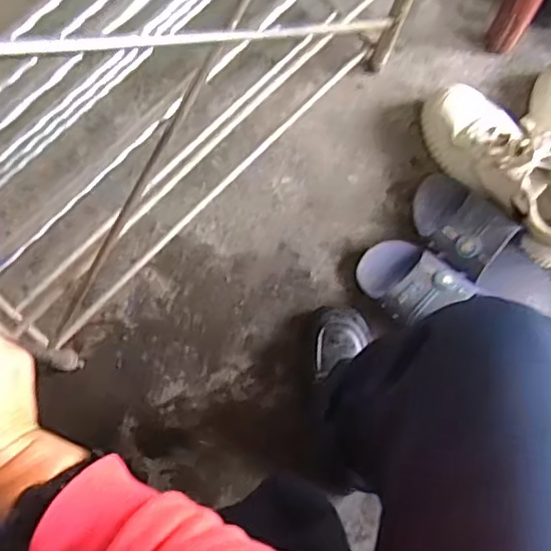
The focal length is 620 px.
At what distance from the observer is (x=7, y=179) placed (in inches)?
30.86

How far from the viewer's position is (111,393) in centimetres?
78.6

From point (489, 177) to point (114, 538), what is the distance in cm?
65.3

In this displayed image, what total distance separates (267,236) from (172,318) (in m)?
0.166

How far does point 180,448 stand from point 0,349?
45.2cm

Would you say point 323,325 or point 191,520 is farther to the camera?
point 323,325

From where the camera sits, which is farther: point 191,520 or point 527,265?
point 527,265

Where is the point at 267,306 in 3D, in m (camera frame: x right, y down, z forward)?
(-0.010, 0.041, 0.822)

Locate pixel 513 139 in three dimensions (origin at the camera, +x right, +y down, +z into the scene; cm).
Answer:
(30.8, -17.5, 80.5)

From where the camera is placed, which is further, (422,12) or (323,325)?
(422,12)

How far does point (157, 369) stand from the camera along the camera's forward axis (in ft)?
2.610

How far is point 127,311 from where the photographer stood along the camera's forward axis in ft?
2.635

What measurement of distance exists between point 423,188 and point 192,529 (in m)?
0.627

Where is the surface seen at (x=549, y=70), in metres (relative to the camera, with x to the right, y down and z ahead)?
(0.383, -0.285, 0.874)

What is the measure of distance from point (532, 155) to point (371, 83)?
24.7 centimetres

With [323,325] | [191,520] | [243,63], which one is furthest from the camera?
[243,63]

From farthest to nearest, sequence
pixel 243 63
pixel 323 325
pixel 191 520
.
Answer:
pixel 243 63 → pixel 323 325 → pixel 191 520

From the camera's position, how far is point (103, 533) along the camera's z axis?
1.074ft

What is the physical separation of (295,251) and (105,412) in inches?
12.71

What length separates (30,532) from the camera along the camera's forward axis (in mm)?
340

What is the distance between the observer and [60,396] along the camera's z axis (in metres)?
0.775

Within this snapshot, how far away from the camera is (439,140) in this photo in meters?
0.847

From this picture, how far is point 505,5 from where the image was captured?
0.849 meters
